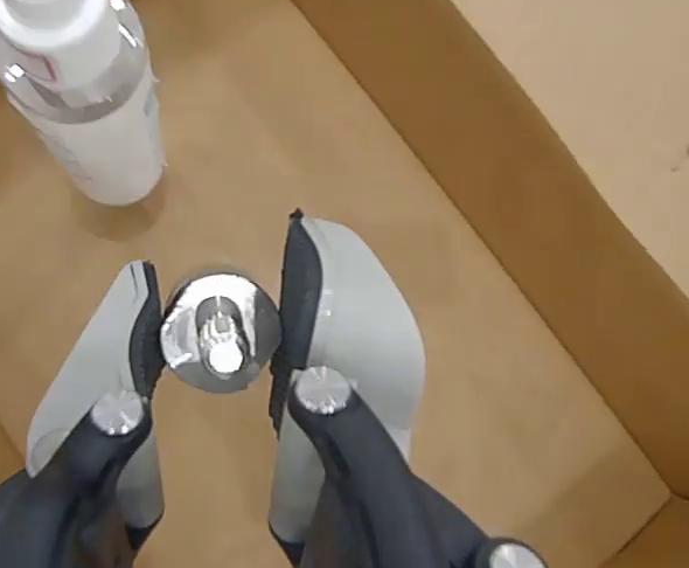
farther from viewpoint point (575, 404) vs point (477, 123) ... point (575, 404)
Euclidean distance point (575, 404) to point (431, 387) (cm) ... 6.2
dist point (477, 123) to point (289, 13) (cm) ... 9.9
